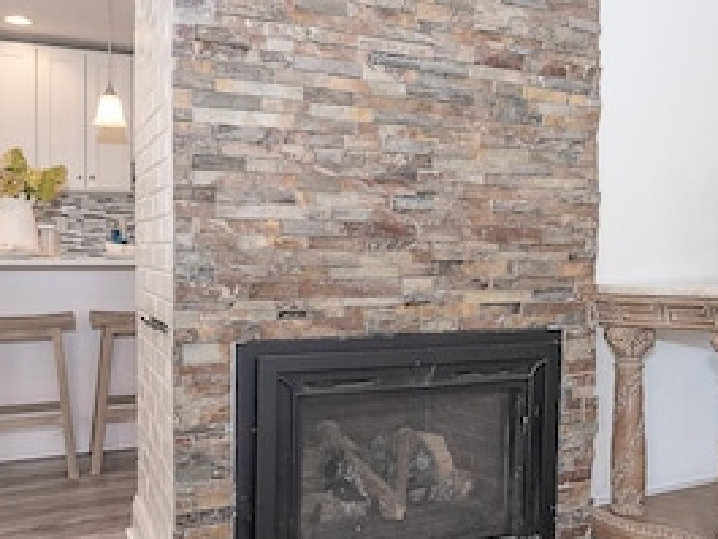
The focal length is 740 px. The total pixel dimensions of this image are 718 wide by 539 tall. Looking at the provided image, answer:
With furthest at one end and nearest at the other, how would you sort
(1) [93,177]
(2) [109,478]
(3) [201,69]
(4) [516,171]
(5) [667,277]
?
(1) [93,177] > (2) [109,478] > (5) [667,277] > (4) [516,171] > (3) [201,69]

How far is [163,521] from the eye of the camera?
6.81 feet

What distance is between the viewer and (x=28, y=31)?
557cm

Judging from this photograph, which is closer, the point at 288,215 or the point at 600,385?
the point at 288,215

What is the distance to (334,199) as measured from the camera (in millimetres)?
2074

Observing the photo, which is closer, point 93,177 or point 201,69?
point 201,69

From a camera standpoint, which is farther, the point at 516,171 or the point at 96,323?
the point at 96,323

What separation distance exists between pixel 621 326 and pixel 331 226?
1037 millimetres

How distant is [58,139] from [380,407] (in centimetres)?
439

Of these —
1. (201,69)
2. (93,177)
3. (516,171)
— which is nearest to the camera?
(201,69)

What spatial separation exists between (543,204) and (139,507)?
169 centimetres

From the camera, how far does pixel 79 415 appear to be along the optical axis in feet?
12.3

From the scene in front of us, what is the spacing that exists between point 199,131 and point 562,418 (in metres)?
1.45

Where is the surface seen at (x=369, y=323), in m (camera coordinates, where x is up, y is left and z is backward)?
(-0.15, -0.04, -2.12)

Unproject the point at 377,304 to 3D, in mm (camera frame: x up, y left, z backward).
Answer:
(-101, -61, -2130)

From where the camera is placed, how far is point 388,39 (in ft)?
7.02

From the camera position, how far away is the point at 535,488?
2351mm

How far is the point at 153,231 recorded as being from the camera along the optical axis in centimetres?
229

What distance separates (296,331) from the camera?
2.04m

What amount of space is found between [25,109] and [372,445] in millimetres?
4543

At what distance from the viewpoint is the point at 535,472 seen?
235 centimetres

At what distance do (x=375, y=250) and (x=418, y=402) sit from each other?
1.55 ft

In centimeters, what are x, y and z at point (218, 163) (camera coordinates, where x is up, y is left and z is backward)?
(27, 36, -195)
